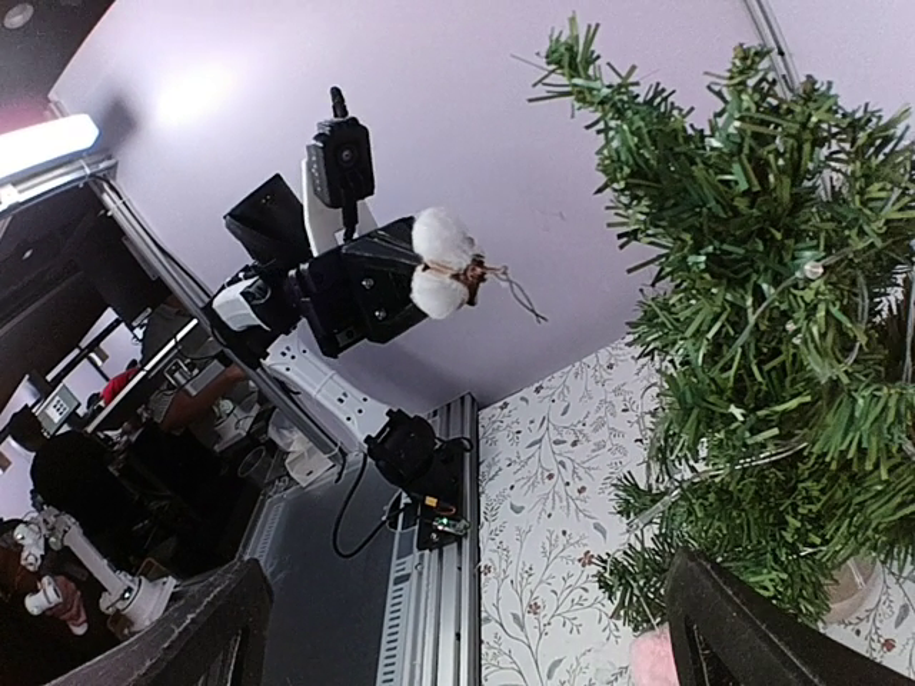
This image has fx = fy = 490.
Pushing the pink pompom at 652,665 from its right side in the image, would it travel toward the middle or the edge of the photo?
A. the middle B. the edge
A
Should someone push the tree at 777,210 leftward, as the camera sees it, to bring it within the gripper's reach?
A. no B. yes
B
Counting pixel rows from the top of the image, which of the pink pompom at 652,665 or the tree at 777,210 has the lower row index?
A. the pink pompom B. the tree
B
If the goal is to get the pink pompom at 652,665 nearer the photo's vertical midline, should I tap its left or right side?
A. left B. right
B
